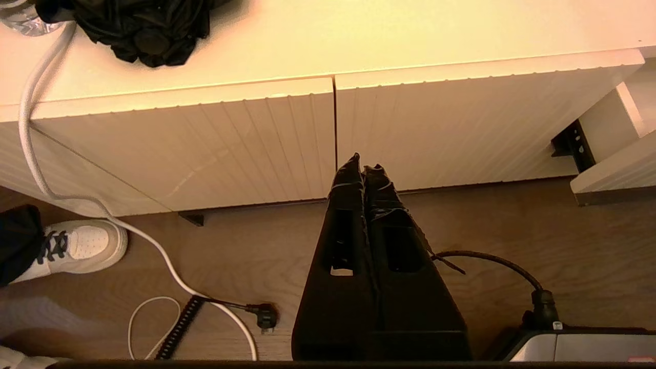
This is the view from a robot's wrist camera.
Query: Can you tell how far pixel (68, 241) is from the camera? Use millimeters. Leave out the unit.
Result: 687
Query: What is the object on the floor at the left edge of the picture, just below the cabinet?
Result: It is a light-coloured shoe with dark laces, worn by a person.
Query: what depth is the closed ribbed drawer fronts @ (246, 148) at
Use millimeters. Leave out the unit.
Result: 417
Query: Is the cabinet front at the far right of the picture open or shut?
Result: It is open.
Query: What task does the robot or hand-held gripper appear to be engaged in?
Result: Possibly opening or closing a cabinet
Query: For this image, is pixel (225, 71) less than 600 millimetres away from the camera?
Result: Yes
